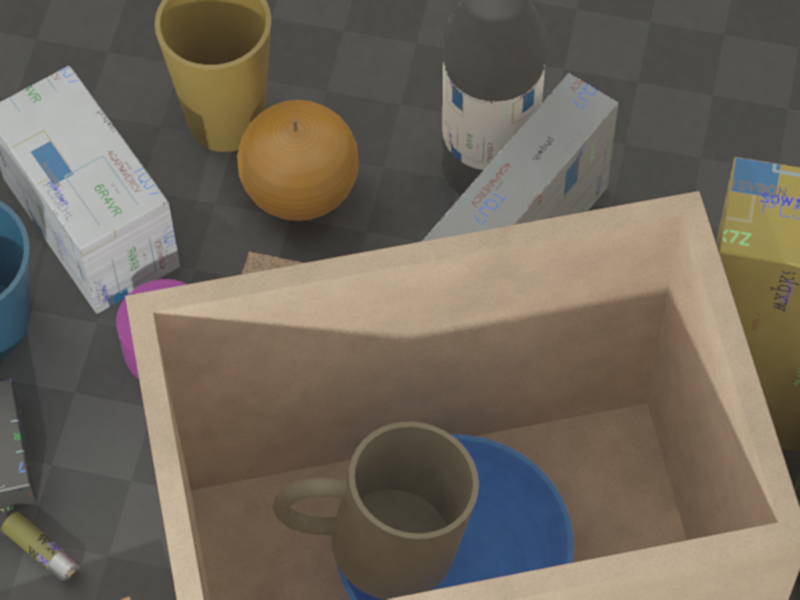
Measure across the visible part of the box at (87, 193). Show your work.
Actual size ~ 13.8 cm
Edge pixels: (19, 93), (148, 281)
Size in the image = sqrt((148 - 19)**2 + (281 - 93)**2) = 228 px
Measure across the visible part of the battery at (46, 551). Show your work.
Actual size ~ 5.2 cm
Edge pixels: (7, 519), (74, 575)
Size in the image = sqrt((74 - 7)**2 + (575 - 519)**2) = 87 px
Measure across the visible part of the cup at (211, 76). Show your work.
Actual size ~ 5.8 cm
Edge pixels: (171, 76), (266, 76)
Size in the image = 266 - 171 = 95 px
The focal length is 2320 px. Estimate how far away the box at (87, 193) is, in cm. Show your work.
Distance from the camera = focal length * actual size / size in the image = 2320 * 13.8 / 228 = 140.4 cm
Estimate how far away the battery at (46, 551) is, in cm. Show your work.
Distance from the camera = focal length * actual size / size in the image = 2320 * 5.2 / 87 = 138.7 cm
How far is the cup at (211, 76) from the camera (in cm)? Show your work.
Distance from the camera = focal length * actual size / size in the image = 2320 * 5.8 / 95 = 141.6 cm
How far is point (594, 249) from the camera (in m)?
1.206
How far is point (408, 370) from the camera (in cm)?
128.2
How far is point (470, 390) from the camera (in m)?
1.319
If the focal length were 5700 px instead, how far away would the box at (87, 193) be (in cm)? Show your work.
Distance from the camera = focal length * actual size / size in the image = 5700 * 13.8 / 228 = 345.0 cm
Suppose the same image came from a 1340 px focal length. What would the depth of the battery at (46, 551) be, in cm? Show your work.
Distance from the camera = focal length * actual size / size in the image = 1340 * 5.2 / 87 = 80.1 cm
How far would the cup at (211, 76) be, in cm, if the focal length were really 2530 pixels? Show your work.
Distance from the camera = focal length * actual size / size in the image = 2530 * 5.8 / 95 = 154.5 cm
